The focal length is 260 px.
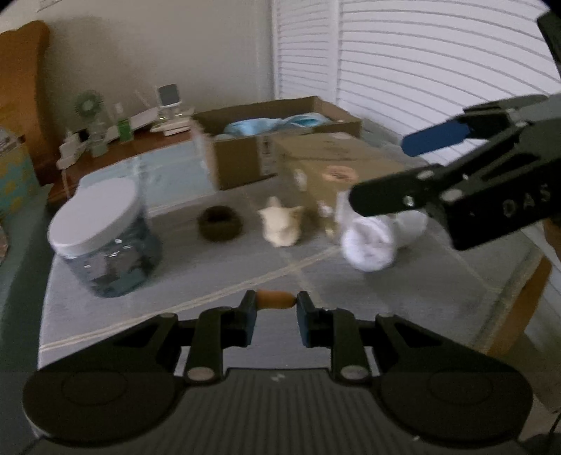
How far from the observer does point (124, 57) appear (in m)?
0.646

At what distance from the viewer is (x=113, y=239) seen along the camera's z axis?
0.175 metres

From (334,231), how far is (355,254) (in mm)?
36

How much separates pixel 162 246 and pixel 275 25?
93.5cm

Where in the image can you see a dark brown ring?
[219, 228]

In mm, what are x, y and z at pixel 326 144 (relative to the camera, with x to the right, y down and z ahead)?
(54, -100, 272)

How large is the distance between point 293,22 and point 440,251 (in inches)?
32.94

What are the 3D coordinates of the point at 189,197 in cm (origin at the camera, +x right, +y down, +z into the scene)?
(-11.1, -4.7, 31.3)

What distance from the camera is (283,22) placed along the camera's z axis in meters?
0.701

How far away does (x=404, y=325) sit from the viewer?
0.267 ft

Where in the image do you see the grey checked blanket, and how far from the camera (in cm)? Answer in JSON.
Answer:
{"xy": [217, 276], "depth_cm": 21.9}

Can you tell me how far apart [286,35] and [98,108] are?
661 millimetres

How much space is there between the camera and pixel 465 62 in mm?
244

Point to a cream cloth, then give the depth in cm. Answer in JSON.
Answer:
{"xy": [282, 228], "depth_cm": 21.6}

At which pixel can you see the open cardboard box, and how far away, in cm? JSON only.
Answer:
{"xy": [245, 161], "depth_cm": 30.6}

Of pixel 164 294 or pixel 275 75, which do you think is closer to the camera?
pixel 164 294

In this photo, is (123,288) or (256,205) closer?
(123,288)

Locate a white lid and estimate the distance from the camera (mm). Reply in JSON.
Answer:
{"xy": [102, 238], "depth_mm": 166}

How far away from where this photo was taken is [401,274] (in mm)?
209

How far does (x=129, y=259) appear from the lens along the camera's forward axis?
19.9cm

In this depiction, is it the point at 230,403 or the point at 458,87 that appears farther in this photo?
the point at 458,87

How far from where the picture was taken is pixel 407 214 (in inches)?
8.66
